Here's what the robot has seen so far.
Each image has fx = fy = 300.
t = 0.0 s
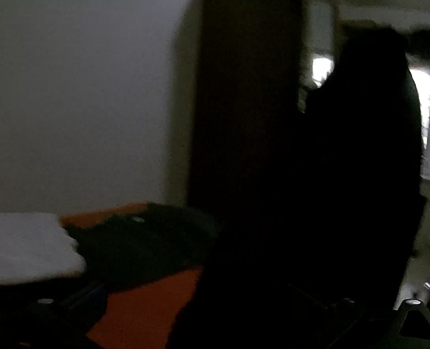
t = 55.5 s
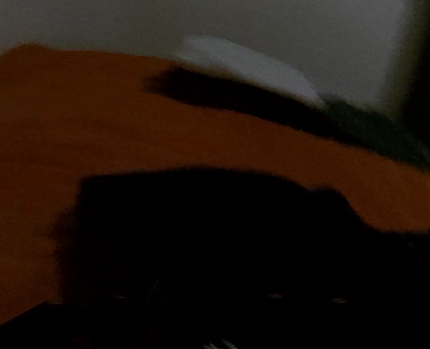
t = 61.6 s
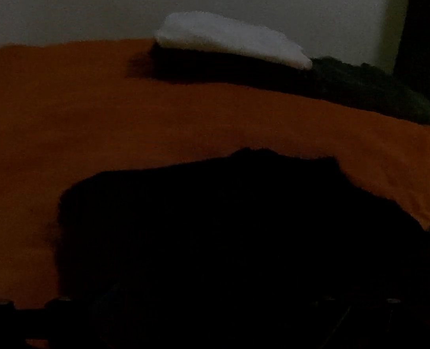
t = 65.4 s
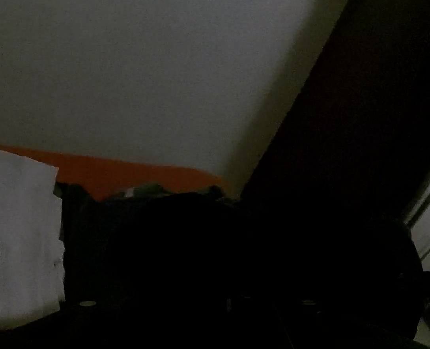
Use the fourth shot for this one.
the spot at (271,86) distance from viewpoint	102 centimeters
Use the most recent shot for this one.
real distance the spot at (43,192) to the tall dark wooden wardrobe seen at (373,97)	96 centimeters
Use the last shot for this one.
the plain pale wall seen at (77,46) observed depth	64 centimeters
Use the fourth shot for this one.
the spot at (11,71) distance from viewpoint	58 centimeters
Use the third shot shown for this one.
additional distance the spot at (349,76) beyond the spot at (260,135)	24 centimeters
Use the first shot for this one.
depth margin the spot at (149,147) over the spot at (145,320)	80 centimeters
